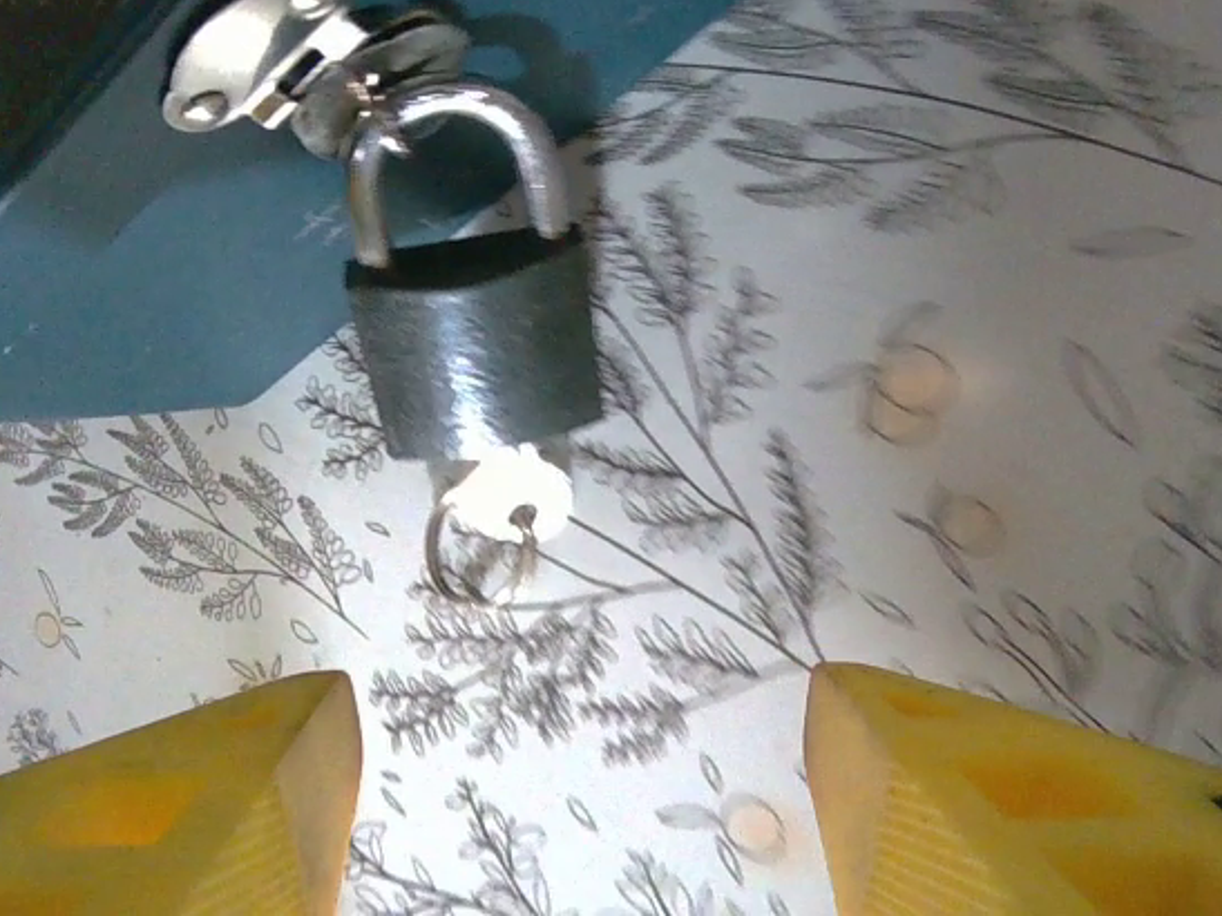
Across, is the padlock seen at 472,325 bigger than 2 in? no
